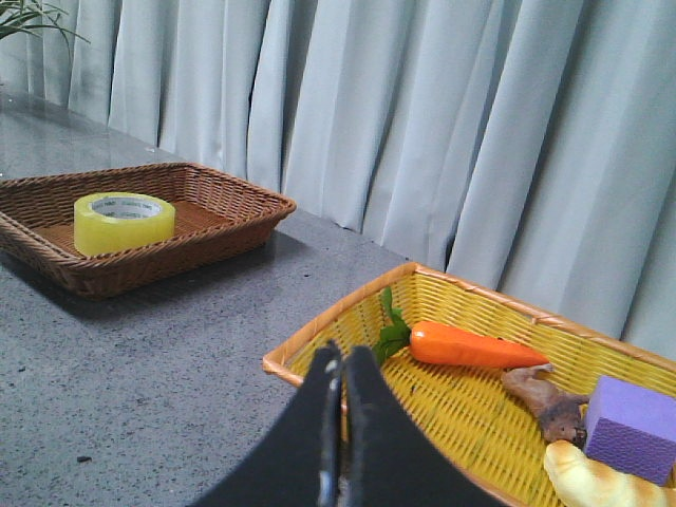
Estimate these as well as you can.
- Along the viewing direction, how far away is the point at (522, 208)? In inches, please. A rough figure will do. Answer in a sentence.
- In this image, the depth of the point at (522, 208) is roughly 28 inches.
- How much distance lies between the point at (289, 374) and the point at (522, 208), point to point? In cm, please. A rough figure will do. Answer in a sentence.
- Taking depth into account, the point at (289, 374) and the point at (522, 208) are 45 centimetres apart.
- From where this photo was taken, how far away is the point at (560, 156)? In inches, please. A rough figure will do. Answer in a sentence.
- The point at (560, 156) is at a depth of 26 inches.
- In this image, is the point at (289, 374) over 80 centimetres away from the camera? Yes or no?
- No
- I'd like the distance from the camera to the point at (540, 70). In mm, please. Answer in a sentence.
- The point at (540, 70) has a depth from the camera of 638 millimetres.
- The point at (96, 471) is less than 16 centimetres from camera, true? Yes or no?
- No
